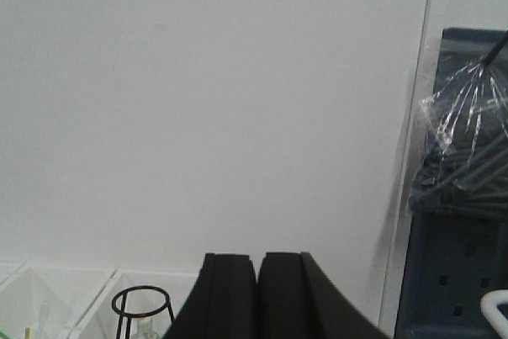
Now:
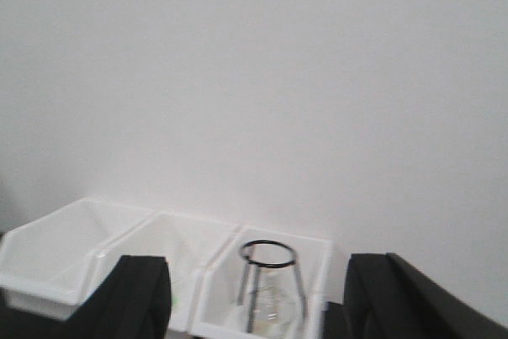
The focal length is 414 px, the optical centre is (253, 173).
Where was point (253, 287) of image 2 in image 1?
[125, 337]
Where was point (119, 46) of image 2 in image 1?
out of view
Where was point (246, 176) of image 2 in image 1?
[117, 222]
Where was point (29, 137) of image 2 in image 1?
out of view
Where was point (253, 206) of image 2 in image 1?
[127, 251]
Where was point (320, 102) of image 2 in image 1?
[183, 148]
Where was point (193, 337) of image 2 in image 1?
out of view
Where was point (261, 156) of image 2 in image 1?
[131, 202]
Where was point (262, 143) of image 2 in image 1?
[131, 189]
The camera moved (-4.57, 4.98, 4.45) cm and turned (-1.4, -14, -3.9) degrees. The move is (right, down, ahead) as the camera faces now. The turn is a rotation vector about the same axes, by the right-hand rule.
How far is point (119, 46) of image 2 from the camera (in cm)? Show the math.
In image 1: out of view, so can't triangulate
Depth ≈ 71.4 cm
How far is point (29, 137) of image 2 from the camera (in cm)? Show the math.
In image 1: out of view, so can't triangulate
Depth ≈ 81.9 cm
